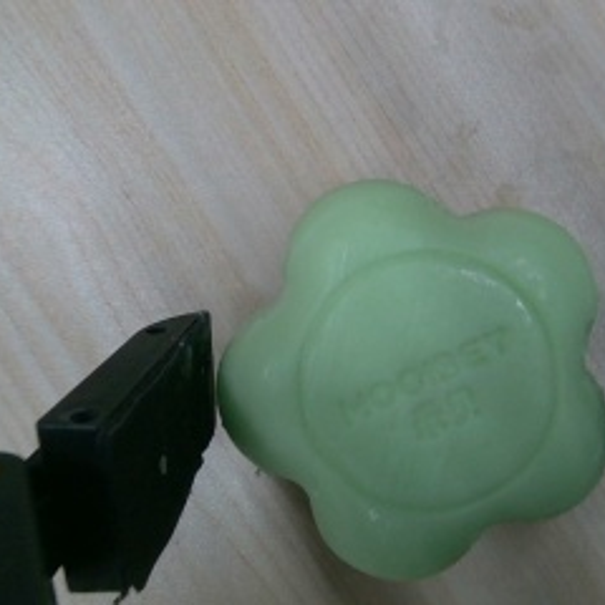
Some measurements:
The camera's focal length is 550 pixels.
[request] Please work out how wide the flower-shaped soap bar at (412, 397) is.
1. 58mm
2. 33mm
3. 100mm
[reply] 1.
